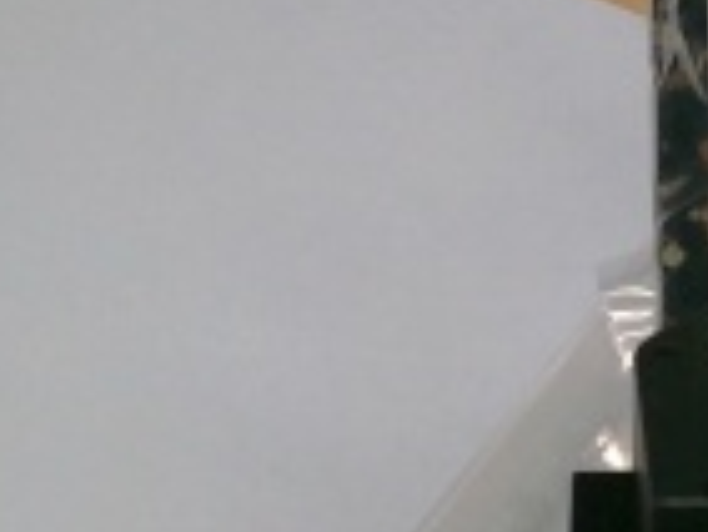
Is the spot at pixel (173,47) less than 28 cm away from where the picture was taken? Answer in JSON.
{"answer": false}
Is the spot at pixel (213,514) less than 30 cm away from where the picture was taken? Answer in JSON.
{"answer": false}
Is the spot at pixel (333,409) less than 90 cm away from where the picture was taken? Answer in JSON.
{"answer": true}
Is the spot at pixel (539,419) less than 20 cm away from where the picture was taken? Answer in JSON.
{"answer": false}
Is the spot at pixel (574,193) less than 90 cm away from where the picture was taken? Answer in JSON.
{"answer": true}
